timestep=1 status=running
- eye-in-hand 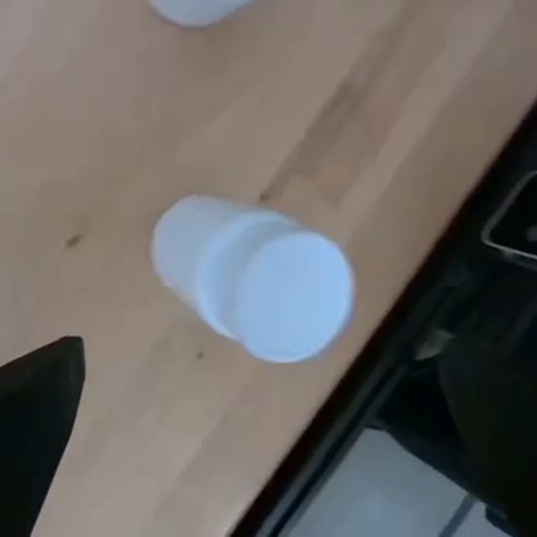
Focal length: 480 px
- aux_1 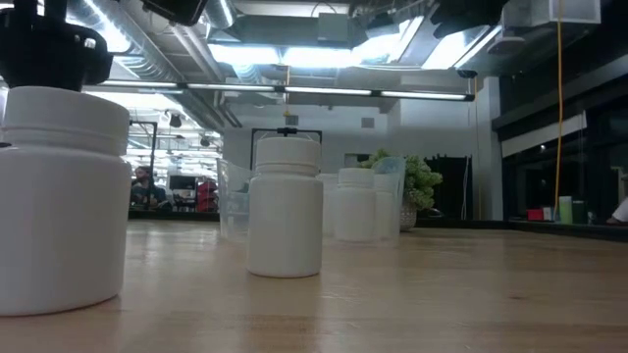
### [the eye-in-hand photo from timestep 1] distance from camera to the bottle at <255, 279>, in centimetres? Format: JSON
{"estimate_cm": 11.8}

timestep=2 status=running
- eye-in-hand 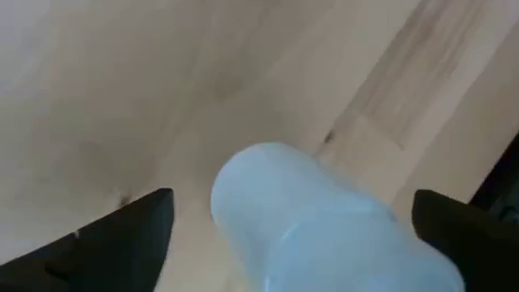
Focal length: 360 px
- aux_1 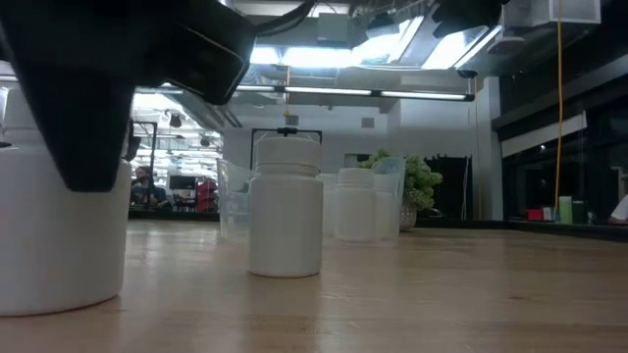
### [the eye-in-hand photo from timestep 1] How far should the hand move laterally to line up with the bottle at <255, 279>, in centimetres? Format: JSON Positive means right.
{"right_cm": 0.3}

